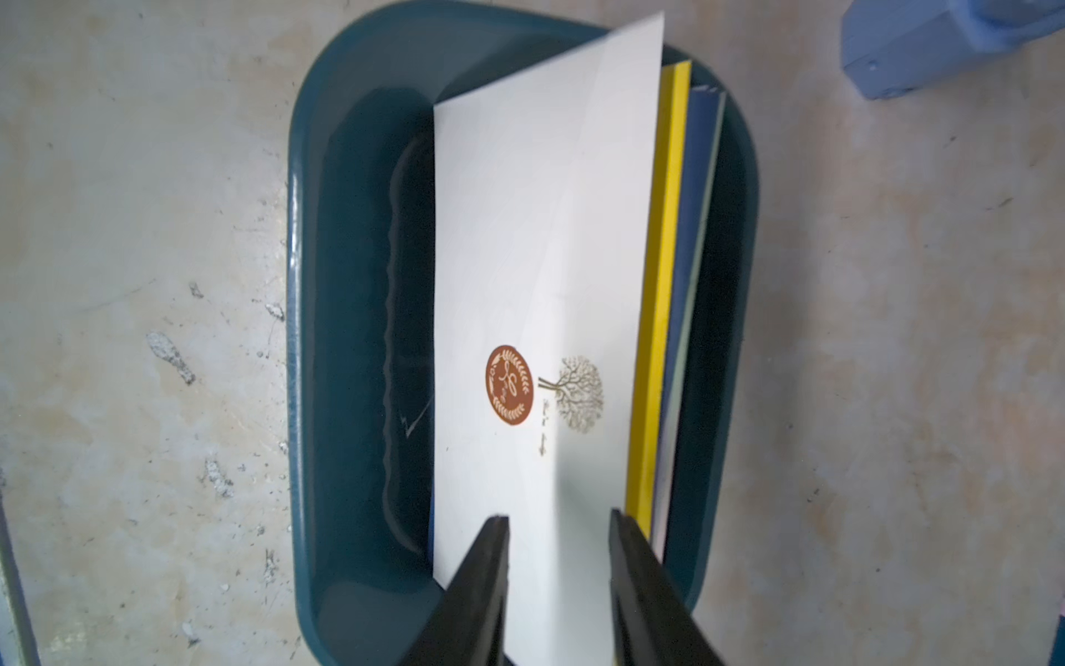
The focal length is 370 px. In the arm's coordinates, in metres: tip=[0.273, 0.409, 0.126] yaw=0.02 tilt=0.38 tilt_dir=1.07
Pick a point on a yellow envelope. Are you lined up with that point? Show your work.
Yellow envelope: pixel (662, 289)
Where the gripper would land: (528, 466)
Gap right in the picture: about 0.033 m
Gap up in the picture: about 0.059 m
Picture right, in the arm's axes = (cos(yaw), sin(yaw)) = (cos(0.02), sin(0.02)) = (1.000, 0.020)
Picture up, in the arm's axes = (-sin(yaw), cos(yaw)) = (-0.020, 1.000)
Move = gap right * picture right + gap up * picture up = 0.033 * (1.000, 0.020) + 0.059 * (-0.020, 1.000) = (0.032, 0.060) m
Target = tip + move = (0.273, 0.409) + (0.032, 0.060) = (0.305, 0.469) m
Length of the move = sqrt(0.032^2 + 0.060^2) = 0.068 m
Lined up (within 0.02 m)? 0.068 >= 0.02, so no
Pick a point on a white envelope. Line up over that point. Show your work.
White envelope: pixel (548, 231)
Where the gripper would land: (528, 466)
Gap right in the picture: about 0.006 m
Gap up in the picture: about 0.075 m
Picture right, in the arm's axes = (cos(yaw), sin(yaw)) = (cos(0.02), sin(0.02)) = (1.000, 0.020)
Picture up, in the arm's axes = (-sin(yaw), cos(yaw)) = (-0.020, 1.000)
Move = gap right * picture right + gap up * picture up = 0.006 * (1.000, 0.020) + 0.075 * (-0.020, 1.000) = (0.005, 0.075) m
Target = tip + move = (0.273, 0.409) + (0.005, 0.075) = (0.278, 0.484) m
Length of the move = sqrt(0.005^2 + 0.075^2) = 0.075 m
Lined up to begin with (within 0.02 m)? 0.075 >= 0.02, so no
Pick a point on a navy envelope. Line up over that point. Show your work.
Navy envelope: pixel (695, 231)
Where the gripper would land: (528, 466)
Gap right in the picture: about 0.044 m
Gap up in the picture: about 0.074 m
Picture right, in the arm's axes = (cos(yaw), sin(yaw)) = (cos(0.02), sin(0.02)) = (1.000, 0.020)
Picture up, in the arm's axes = (-sin(yaw), cos(yaw)) = (-0.020, 1.000)
Move = gap right * picture right + gap up * picture up = 0.044 * (1.000, 0.020) + 0.074 * (-0.020, 1.000) = (0.043, 0.075) m
Target = tip + move = (0.273, 0.409) + (0.043, 0.075) = (0.316, 0.484) m
Length of the move = sqrt(0.043^2 + 0.075^2) = 0.086 m
Lined up to begin with (within 0.02 m)? 0.086 >= 0.02, so no
